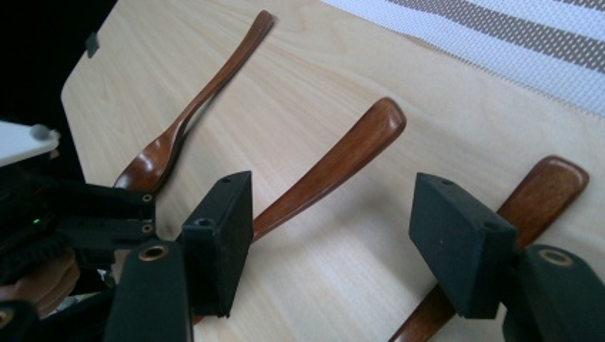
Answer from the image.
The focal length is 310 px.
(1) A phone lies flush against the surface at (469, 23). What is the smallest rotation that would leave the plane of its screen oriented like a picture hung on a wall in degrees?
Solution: 90 deg
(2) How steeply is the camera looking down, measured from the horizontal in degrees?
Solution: 54 deg
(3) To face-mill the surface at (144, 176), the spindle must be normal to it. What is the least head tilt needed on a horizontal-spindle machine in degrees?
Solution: 74 deg
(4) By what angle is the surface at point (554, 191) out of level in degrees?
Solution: 5 deg
